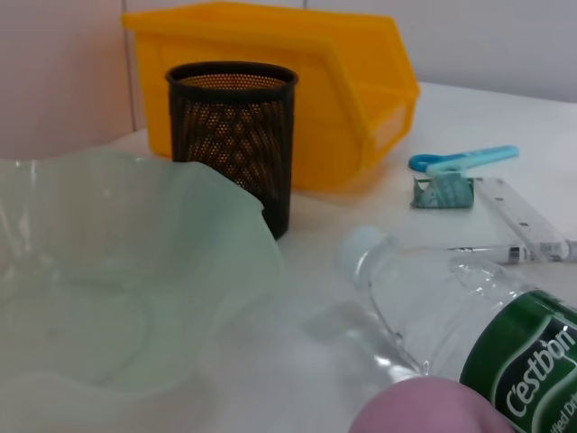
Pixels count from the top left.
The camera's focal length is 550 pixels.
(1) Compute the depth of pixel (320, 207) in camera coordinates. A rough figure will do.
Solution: 16 inches
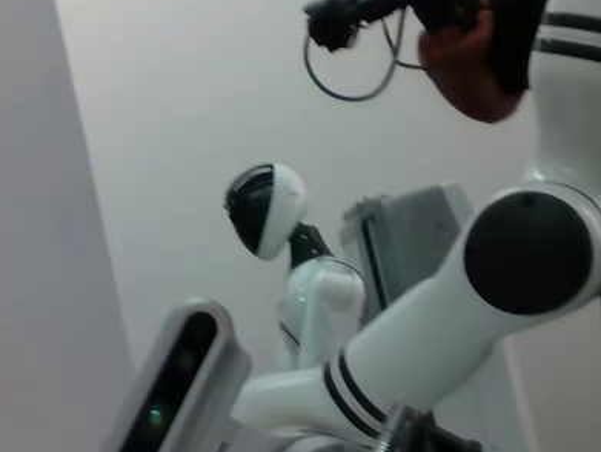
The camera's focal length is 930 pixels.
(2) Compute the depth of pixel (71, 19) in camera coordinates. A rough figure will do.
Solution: 101 inches
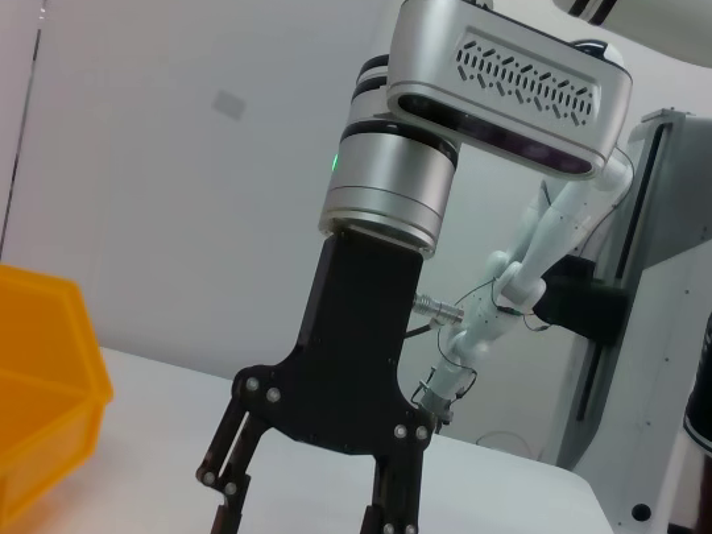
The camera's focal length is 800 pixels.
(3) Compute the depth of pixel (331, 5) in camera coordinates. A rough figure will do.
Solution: 30 inches
